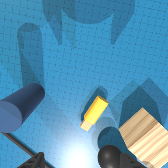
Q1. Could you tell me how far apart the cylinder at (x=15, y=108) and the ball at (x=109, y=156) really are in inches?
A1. 6.0 inches

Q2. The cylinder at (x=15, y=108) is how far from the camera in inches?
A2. 5.6 inches

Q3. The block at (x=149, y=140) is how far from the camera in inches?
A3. 7.6 inches

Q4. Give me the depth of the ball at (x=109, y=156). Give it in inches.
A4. 8.6 inches

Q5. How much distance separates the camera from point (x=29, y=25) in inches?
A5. 8.3 inches

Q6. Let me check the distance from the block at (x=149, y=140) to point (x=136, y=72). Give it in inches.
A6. 3.8 inches

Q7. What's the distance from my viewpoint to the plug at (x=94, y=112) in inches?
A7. 8.7 inches

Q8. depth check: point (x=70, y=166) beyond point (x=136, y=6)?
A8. yes

